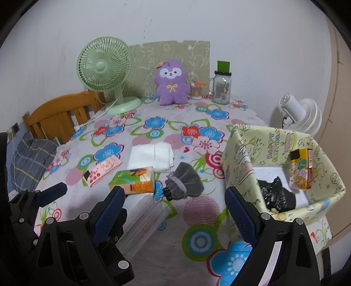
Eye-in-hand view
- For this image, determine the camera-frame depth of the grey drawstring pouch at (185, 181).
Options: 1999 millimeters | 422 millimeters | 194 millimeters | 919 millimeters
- 194 millimeters
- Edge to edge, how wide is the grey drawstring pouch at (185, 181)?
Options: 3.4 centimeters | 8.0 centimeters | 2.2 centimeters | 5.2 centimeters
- 5.2 centimeters
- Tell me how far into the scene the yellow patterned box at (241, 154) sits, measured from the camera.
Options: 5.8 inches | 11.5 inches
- 5.8 inches
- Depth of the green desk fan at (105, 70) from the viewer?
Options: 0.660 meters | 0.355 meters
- 0.355 meters
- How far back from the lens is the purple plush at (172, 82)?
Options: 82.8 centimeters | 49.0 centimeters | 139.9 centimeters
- 49.0 centimeters
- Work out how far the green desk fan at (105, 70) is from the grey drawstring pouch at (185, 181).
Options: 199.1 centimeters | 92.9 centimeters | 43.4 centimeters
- 43.4 centimeters
